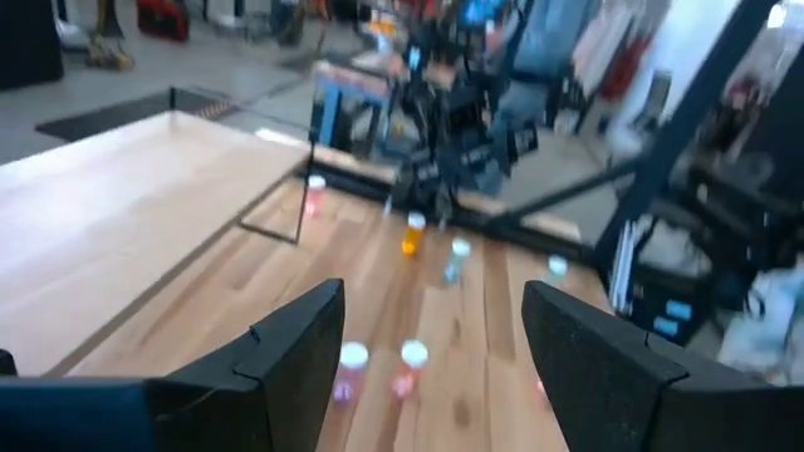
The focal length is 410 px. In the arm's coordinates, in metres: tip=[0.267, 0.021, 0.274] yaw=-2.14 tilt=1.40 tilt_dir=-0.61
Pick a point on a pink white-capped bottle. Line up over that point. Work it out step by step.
Pink white-capped bottle: at (353, 363)
Where the gripper would land: below the picture
Error right in the picture ~ -0.002 m
Error up in the picture ~ 0.184 m
Picture right, in the arm's axes = (cos(yaw), sin(yaw)) = (cos(-2.14), sin(-2.14)) = (-0.539, -0.842)
Picture up, in the arm's axes = (-sin(yaw), cos(yaw)) = (0.842, -0.539)
Move = error right * picture right + error up * picture up = -0.002 * (-0.539, -0.842) + 0.184 * (0.842, -0.539) = (0.156, -0.097) m
Goal = tip + move = (0.267, 0.021) + (0.156, -0.097) = (0.423, -0.076) m
Distance to move = sqrt(0.156**2 + (-0.097)**2) = 0.184 m
Lined up before moving (within 0.02 m)? 0.184 >= 0.02, so no
